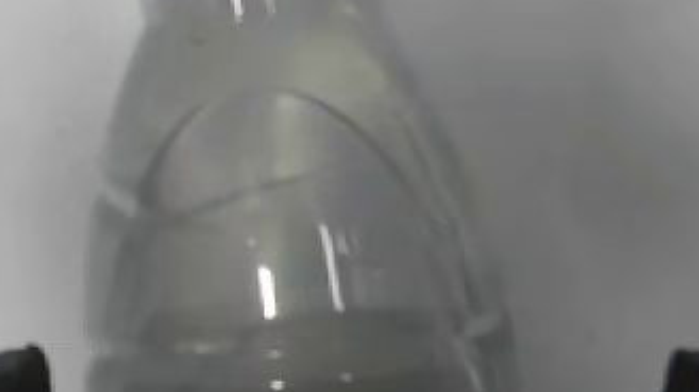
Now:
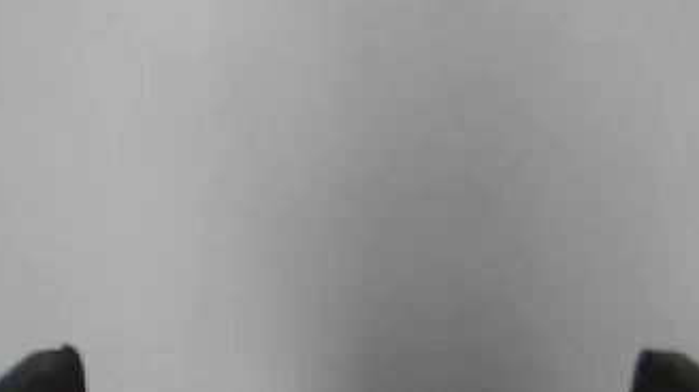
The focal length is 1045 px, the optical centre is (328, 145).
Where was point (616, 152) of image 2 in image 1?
out of view
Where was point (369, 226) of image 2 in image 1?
out of view
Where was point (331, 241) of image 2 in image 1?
out of view
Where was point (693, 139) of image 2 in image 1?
out of view
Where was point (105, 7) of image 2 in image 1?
out of view
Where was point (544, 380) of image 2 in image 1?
out of view
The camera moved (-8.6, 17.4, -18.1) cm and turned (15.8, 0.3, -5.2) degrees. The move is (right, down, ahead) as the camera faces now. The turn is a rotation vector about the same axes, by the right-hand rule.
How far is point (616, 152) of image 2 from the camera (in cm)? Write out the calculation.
Same point in image 1: out of view, so can't triangulate
Depth by eye ~ 34.0 cm
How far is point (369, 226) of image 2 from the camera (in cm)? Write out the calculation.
Same point in image 1: out of view, so can't triangulate
Depth by eye ~ 33.8 cm
